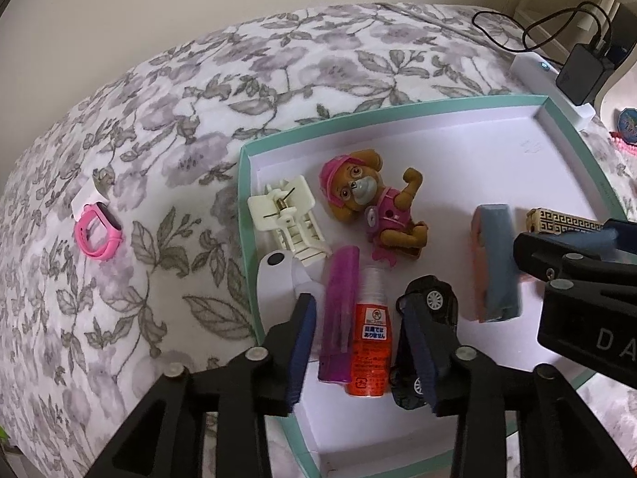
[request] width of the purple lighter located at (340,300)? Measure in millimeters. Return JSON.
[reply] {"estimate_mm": 16}
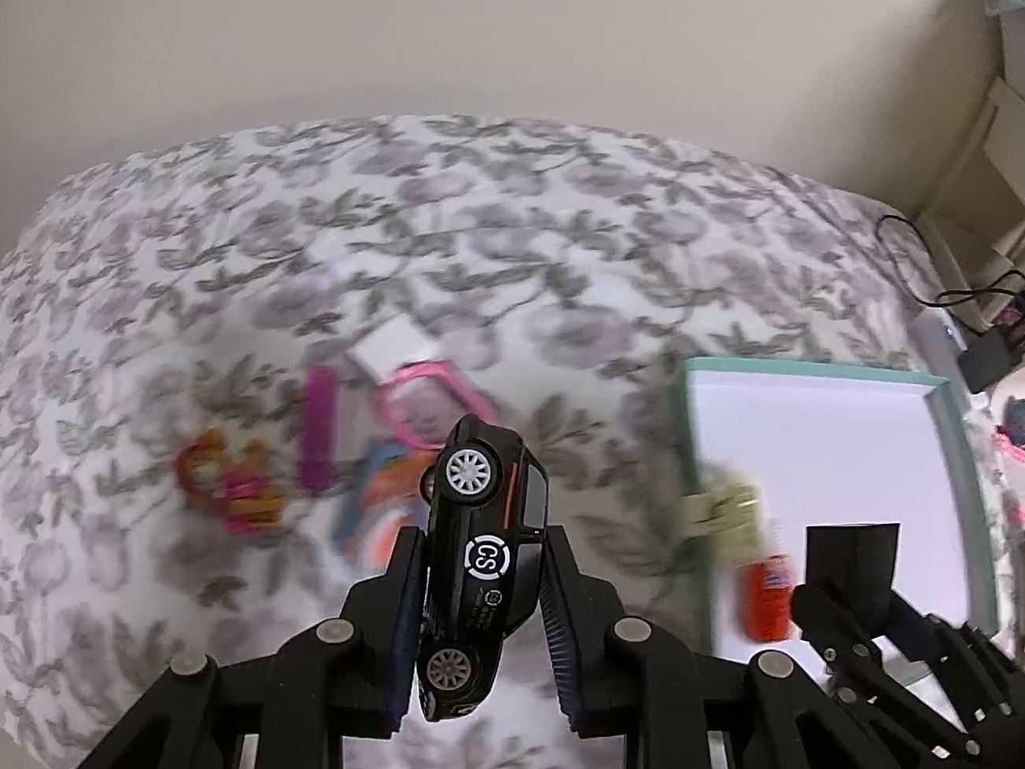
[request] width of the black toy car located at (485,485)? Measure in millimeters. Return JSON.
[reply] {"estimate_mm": 25}
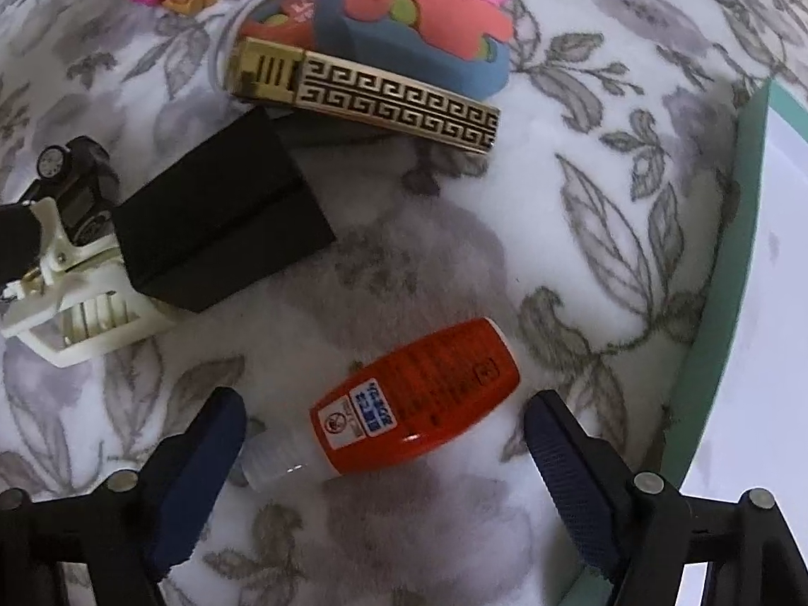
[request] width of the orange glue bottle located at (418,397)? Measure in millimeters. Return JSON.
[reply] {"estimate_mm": 25}
